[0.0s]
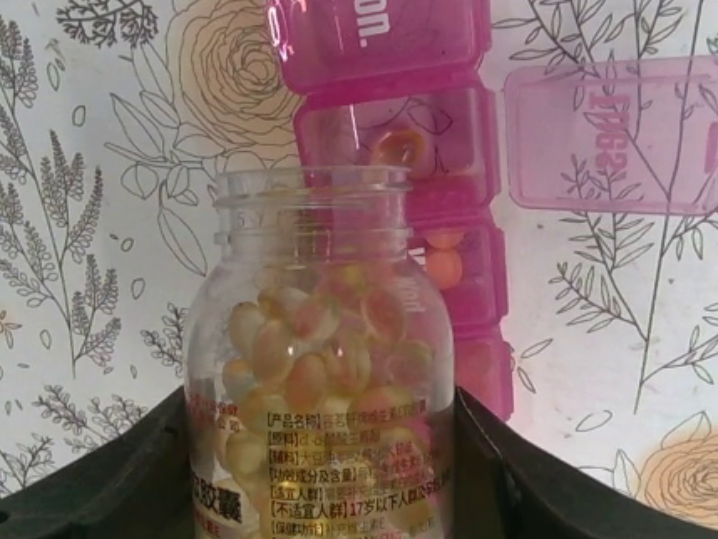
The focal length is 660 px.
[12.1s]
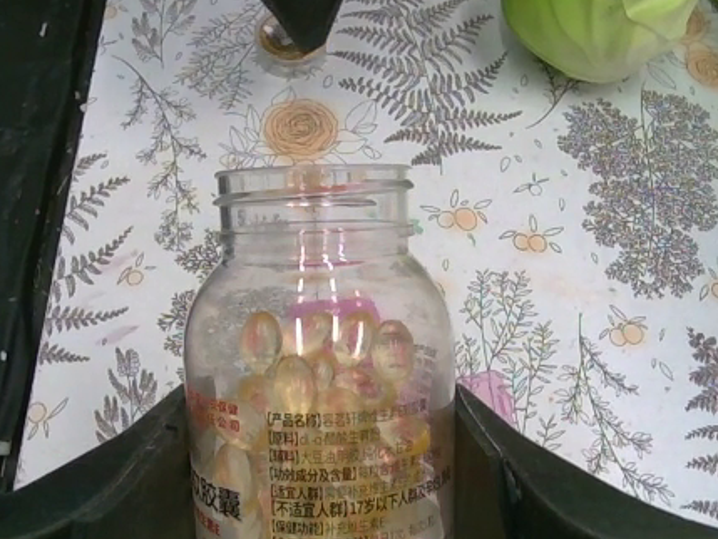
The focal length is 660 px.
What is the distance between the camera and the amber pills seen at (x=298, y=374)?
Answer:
10.1 cm.
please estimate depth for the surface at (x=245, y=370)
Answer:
10.3 cm.
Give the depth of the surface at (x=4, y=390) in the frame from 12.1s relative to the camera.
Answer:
27.5 cm.
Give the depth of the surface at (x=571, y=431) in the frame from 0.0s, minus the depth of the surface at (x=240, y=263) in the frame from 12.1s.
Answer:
8.0 cm.
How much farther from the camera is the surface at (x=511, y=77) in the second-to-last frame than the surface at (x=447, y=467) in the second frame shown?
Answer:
3.0 cm.
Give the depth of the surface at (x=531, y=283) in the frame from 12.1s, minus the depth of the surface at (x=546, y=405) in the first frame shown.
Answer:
13.0 cm.
